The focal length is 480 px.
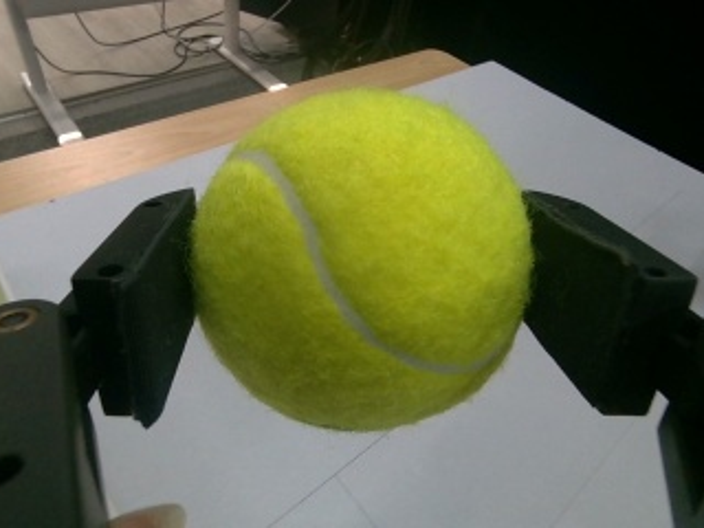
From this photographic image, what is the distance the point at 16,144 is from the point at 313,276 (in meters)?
1.724

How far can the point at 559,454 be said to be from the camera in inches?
11.46

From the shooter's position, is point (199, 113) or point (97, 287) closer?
point (97, 287)

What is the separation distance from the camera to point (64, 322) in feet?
0.234

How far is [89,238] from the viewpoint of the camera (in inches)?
13.59

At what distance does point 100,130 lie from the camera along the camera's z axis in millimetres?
1515

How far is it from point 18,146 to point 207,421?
154.9 centimetres

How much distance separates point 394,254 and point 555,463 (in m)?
0.264

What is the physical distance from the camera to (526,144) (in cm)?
54.7

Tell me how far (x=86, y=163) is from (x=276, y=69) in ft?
5.635

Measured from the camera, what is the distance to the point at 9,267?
0.317 metres

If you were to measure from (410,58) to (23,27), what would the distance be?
4.447 ft

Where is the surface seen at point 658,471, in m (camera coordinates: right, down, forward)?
(0.184, 0.125, 0.296)

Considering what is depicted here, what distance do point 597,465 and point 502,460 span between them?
6.0cm

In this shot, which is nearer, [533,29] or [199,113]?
[199,113]

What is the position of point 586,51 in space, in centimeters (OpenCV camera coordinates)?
(57.7, -52.4, 120.3)

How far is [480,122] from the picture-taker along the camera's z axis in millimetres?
566

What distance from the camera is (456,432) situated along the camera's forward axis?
0.287 metres

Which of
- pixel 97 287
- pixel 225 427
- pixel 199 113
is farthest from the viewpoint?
pixel 199 113

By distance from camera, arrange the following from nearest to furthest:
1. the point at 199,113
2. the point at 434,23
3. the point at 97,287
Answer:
1. the point at 97,287
2. the point at 199,113
3. the point at 434,23

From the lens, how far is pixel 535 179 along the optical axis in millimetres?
502

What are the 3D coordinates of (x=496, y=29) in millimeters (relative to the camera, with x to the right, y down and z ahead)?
(419, -685, 1409)
